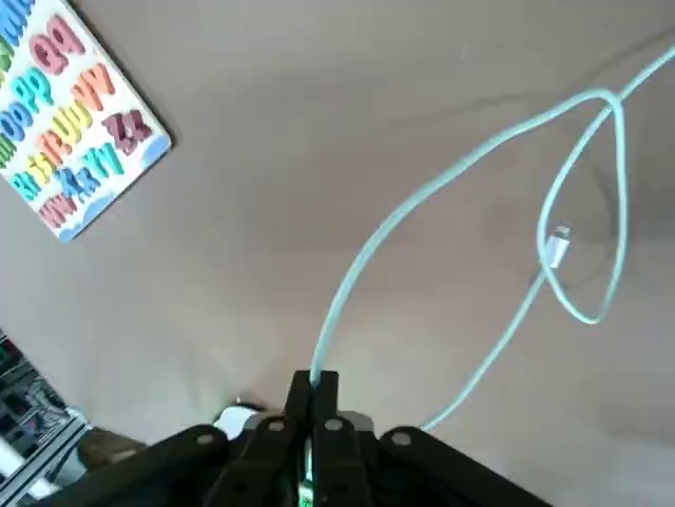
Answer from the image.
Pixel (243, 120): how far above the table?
It's 0.0 cm up.
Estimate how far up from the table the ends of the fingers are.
The tips are 20.2 cm up.
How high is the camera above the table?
The camera is at 28.7 cm.
